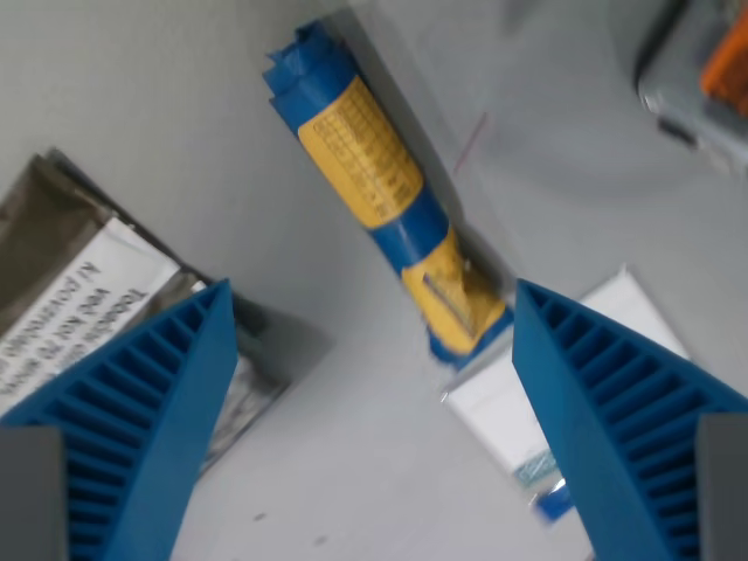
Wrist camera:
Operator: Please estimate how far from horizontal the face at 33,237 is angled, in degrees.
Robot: 5
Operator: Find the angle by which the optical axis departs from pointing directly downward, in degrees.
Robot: 23
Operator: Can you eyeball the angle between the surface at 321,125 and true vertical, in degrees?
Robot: 63
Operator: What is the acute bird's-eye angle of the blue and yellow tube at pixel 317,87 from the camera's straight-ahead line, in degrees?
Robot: 32
